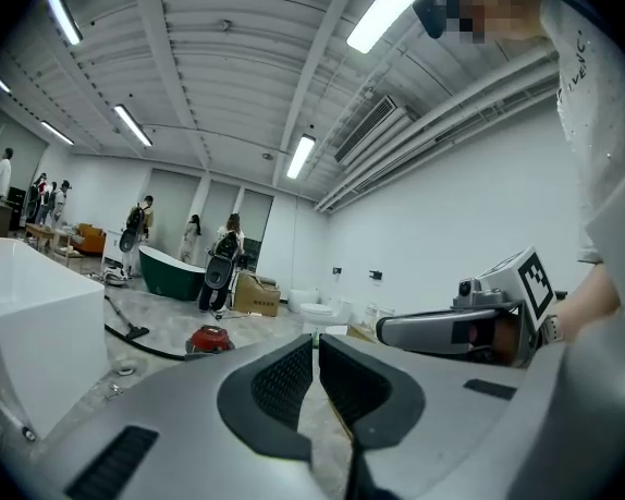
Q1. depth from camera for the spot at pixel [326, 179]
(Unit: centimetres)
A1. 339.3 cm.

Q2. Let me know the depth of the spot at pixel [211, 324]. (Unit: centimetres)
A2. 179.9 cm.

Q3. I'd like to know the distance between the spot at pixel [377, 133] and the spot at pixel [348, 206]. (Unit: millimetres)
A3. 1850 mm.

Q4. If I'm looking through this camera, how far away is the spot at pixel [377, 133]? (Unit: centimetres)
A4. 170.1 cm.

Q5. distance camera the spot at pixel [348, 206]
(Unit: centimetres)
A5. 348.9 cm.

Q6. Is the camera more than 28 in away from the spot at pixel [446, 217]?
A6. Yes.

